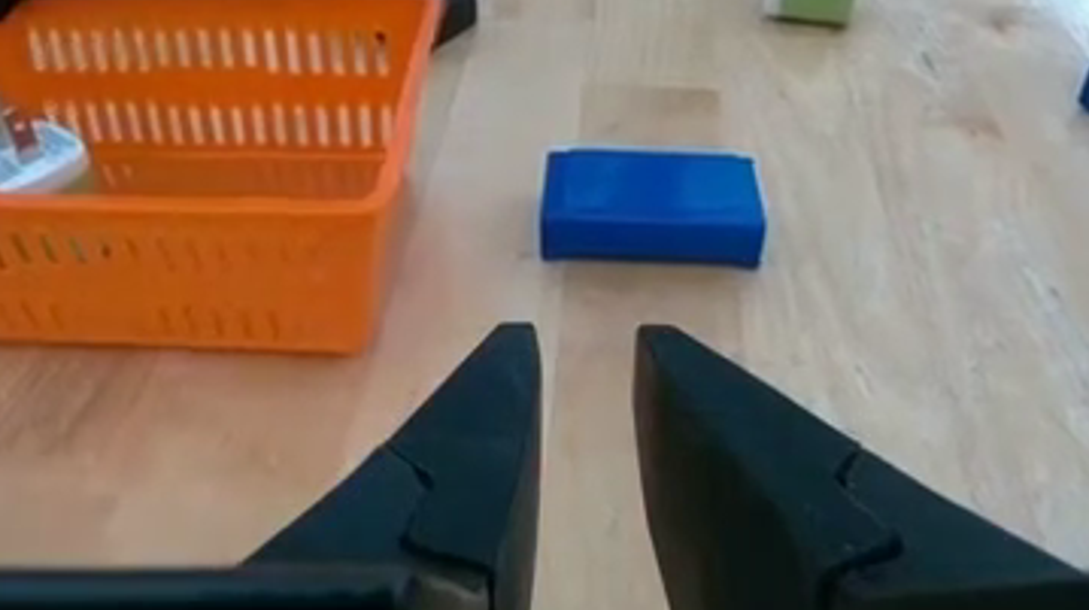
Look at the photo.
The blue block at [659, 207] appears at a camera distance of 27.5 centimetres.
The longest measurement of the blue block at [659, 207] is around 6.0 centimetres.
